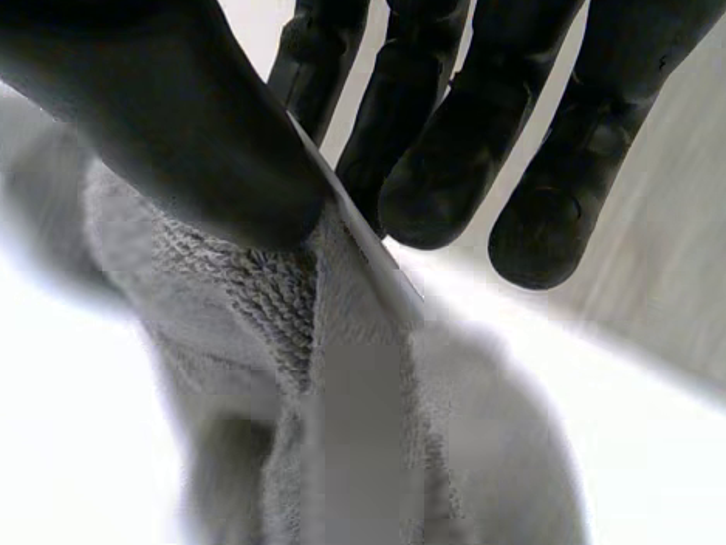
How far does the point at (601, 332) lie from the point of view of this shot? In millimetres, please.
Roughly 631 millimetres
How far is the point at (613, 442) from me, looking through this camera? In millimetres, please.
Roughly 437 millimetres
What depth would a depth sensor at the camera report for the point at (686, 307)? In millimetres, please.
Roughly 572 millimetres
